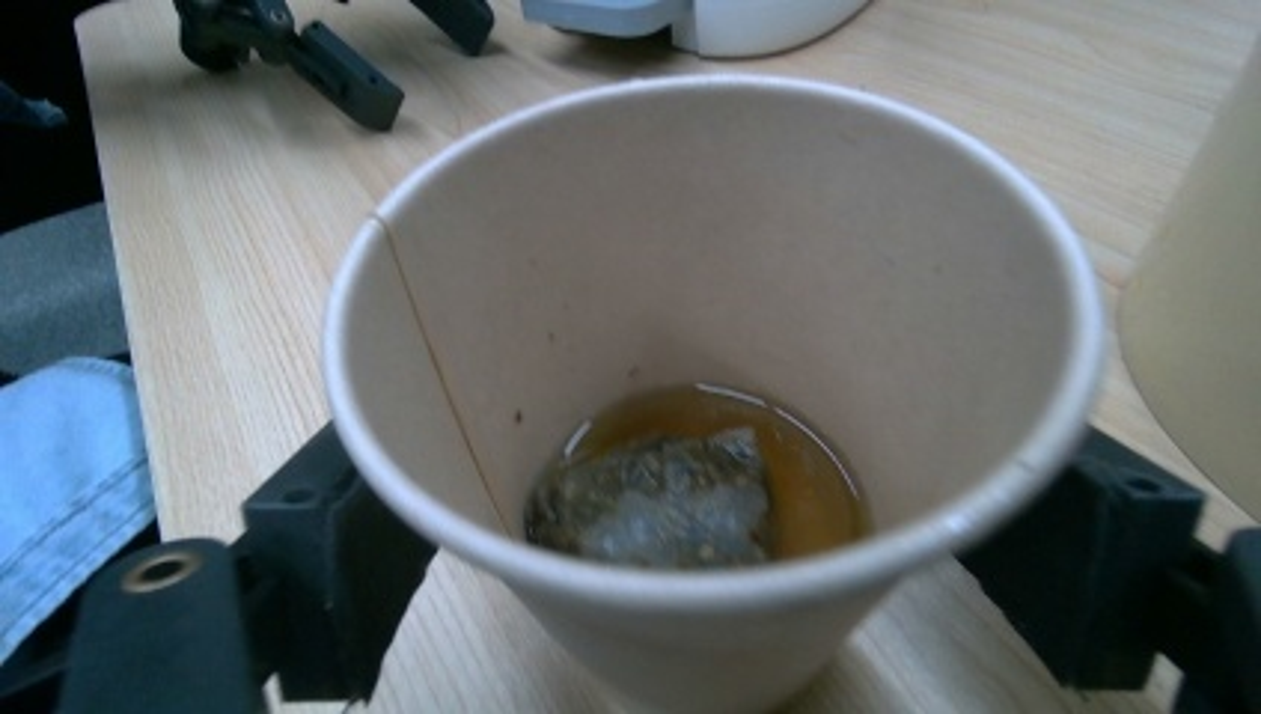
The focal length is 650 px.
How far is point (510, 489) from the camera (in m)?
0.095
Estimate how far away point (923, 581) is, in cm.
12.2
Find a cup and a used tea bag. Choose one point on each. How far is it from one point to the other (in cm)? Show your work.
Cup: at (750, 233), depth ≈ 10.2 cm
Used tea bag: at (658, 504), depth ≈ 9.6 cm
Difference in the image plane ≈ 4.4 cm
Depth difference = 10.2 − 9.6 = 0.6 cm
Total distance = √(difference in the image plane² + depth difference²) = √(4.4² + 0.6²) = 4.4 cm
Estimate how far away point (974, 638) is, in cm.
11.5
